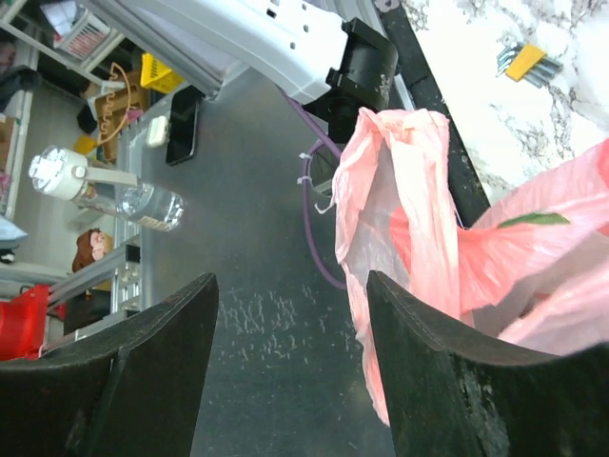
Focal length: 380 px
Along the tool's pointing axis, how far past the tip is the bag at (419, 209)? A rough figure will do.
approx. 28 millimeters
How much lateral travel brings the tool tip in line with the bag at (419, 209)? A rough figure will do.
right: 54 millimeters
